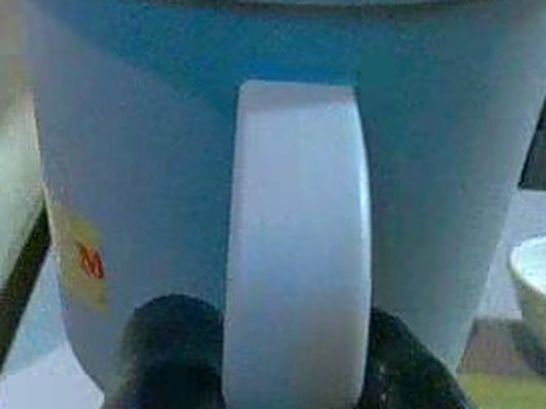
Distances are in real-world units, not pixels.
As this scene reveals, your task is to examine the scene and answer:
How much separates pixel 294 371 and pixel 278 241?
0.038 feet

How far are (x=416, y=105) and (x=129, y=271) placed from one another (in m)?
0.046

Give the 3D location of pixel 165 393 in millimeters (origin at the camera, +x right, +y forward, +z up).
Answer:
(-9, 69, -16)

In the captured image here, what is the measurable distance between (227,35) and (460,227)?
4.6cm

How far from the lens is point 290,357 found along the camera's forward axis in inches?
2.79

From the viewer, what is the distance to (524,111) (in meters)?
0.111

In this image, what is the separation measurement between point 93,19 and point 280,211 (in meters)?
0.037

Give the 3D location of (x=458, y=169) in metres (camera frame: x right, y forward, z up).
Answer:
(0.023, 0.106, 0.004)

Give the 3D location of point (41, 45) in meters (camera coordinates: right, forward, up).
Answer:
(-0.030, 0.105, 0.021)

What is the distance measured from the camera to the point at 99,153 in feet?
0.346

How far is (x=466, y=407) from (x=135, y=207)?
0.171 ft

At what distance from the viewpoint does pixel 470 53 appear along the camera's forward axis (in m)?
0.094

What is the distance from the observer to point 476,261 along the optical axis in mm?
124

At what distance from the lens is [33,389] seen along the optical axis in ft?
1.270

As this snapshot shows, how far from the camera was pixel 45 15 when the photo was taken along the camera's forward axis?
0.331 ft

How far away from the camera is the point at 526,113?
111 millimetres

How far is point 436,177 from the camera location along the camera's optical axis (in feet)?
0.339
